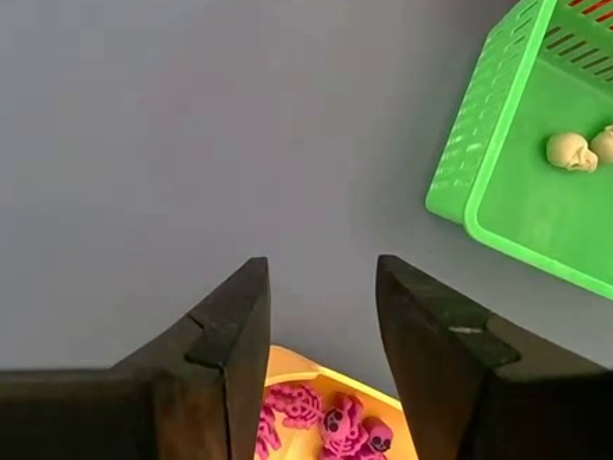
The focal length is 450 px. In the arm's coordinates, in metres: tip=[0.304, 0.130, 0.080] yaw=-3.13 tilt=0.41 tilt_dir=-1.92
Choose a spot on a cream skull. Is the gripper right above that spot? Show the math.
Cream skull: pixel (569, 154)
Where the gripper would land: (272, 260)
Gap right in the image ≈ 0.133 m
Gap up in the image ≈ 0.045 m
Image right, in the arm's axes = (cos(yaw), sin(yaw)) = (cos(-3.13), sin(-3.13)) = (-1.000, -0.012)
Image up, in the arm's axes = (-sin(yaw), cos(yaw)) = (0.012, -1.000)
Move = gap right * image right + gap up * image up = 0.133 * (-1.000, -0.012) + 0.045 * (0.012, -1.000) = (-0.132, -0.047) m
Target = tip + move = (0.304, 0.130) + (-0.132, -0.047) = (0.172, 0.083) m
Distance to move = sqrt((-0.132)^2 + (-0.047)^2) = 0.140 m
Lined up (within 0.02 m)? 0.140 >= 0.02, so no
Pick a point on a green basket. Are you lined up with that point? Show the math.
Green basket: pixel (603, 50)
Where the gripper would land: (272, 260)
Gap right in the image ≈ 0.142 m
Gap up in the image ≈ 0.090 m
Image right, in the arm's axes = (cos(yaw), sin(yaw)) = (cos(-3.13), sin(-3.13)) = (-1.000, -0.012)
Image up, in the arm's axes = (-sin(yaw), cos(yaw)) = (0.012, -1.000)
Move = gap right * image right + gap up * image up = 0.142 * (-1.000, -0.012) + 0.090 * (0.012, -1.000) = (-0.141, -0.092) m
Target = tip + move = (0.304, 0.130) + (-0.141, -0.092) = (0.163, 0.038) m
Distance to move = sqrt((-0.141)^2 + (-0.092)^2) = 0.168 m
Lined up (within 0.02 m)? 0.168 >= 0.02, so no
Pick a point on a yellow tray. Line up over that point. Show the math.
Yellow tray: pixel (291, 368)
Where the gripper would land: (272, 260)
Gap right in the image ≈ 0.001 m
Gap up in the image ≈ -0.034 m
Image right, in the arm's axes = (cos(yaw), sin(yaw)) = (cos(-3.13), sin(-3.13)) = (-1.000, -0.012)
Image up, in the arm's axes = (-sin(yaw), cos(yaw)) = (0.012, -1.000)
Move = gap right * image right + gap up * image up = 0.001 * (-1.000, -0.012) + (-0.034) * (0.012, -1.000) = (-0.001, 0.034) m
Target = tip + move = (0.304, 0.130) + (-0.001, 0.034) = (0.303, 0.164) m
Distance to move = sqrt((-0.001)^2 + 0.034^2) = 0.034 m
Lined up already (within 0.02 m)? 0.034 >= 0.02, so no
